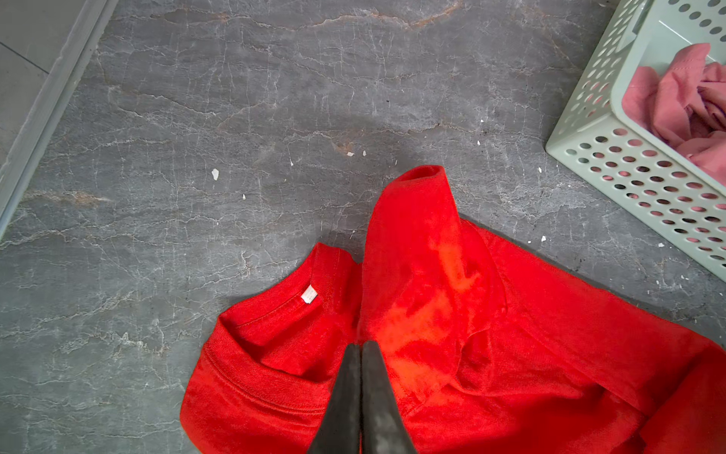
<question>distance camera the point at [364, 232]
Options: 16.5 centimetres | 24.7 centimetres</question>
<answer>24.7 centimetres</answer>
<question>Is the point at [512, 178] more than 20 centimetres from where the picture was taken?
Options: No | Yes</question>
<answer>Yes</answer>
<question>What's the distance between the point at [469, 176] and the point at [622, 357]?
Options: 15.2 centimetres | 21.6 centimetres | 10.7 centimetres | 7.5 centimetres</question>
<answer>21.6 centimetres</answer>
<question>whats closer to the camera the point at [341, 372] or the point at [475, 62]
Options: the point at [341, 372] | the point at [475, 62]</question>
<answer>the point at [341, 372]</answer>
